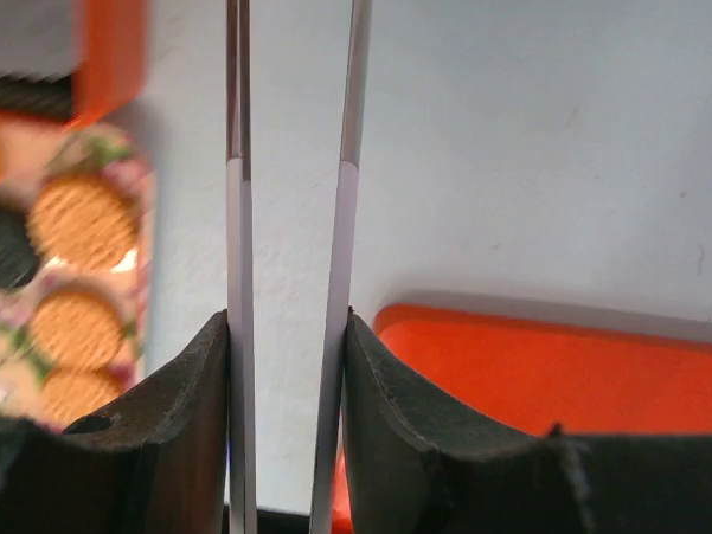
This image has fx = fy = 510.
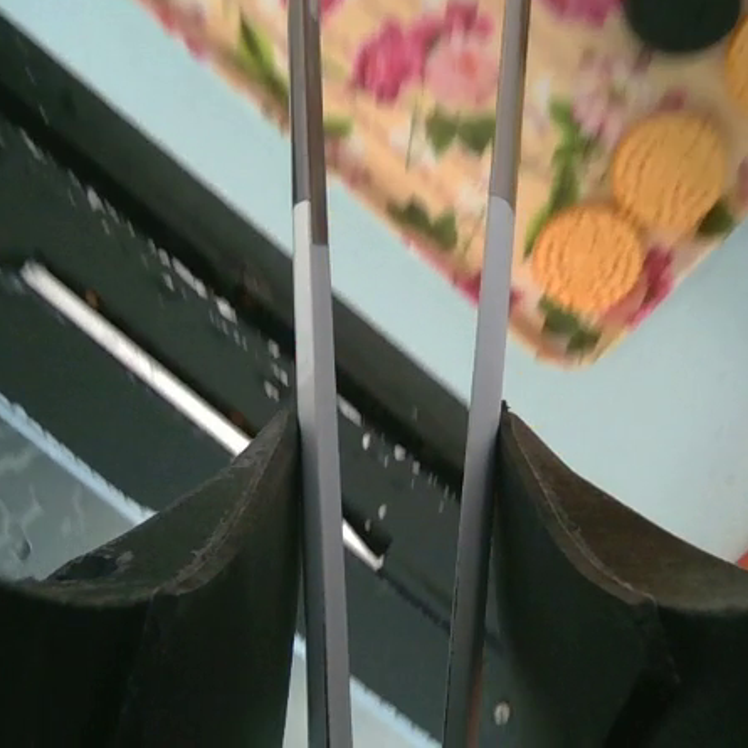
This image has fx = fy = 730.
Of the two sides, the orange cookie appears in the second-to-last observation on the left.
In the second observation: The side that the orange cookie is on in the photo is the right.
